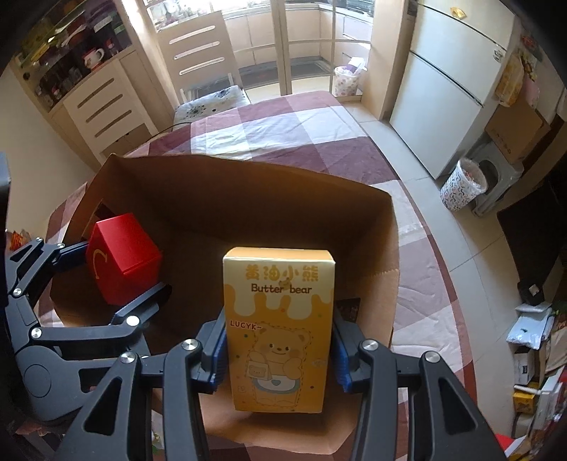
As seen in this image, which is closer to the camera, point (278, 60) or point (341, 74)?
point (278, 60)

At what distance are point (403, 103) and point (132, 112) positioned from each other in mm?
1596

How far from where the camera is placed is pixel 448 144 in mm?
863

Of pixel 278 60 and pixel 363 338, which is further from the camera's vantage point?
pixel 278 60

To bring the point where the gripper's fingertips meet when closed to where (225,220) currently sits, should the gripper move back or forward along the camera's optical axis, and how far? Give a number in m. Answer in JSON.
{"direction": "forward", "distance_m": 0.075}

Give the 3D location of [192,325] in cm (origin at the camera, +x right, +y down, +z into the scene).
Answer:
(-10.6, 9.9, 24.3)

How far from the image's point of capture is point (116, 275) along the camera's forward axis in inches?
4.39

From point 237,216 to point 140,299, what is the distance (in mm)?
108

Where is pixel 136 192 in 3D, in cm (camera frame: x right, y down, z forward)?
(-14.5, -5.5, 18.3)

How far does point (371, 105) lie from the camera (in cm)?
134.0

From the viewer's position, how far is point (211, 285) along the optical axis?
0.847ft

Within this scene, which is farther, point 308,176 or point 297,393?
point 308,176

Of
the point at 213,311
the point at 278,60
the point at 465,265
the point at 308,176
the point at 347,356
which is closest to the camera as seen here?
the point at 347,356

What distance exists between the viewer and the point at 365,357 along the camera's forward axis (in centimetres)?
7.1

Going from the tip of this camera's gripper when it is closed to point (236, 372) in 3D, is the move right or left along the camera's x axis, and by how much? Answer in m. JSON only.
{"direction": "left", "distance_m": 0.021}

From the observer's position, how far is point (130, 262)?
0.119 m

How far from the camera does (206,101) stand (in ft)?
2.941

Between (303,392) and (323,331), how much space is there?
0.034 m

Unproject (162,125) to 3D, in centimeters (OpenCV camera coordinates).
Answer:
(-61.3, -63.1, 89.9)

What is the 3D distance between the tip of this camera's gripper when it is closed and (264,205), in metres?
0.072

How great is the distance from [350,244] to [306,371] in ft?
0.364

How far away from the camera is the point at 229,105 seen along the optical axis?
0.856 m

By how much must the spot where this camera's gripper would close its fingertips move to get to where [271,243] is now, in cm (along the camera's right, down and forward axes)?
(-0.8, -3.9, 9.9)

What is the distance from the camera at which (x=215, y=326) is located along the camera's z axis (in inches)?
3.56

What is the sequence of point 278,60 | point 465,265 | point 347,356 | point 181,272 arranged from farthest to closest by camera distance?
1. point 278,60
2. point 465,265
3. point 181,272
4. point 347,356

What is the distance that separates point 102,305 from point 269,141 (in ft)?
1.110

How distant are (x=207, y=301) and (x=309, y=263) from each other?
0.667 ft
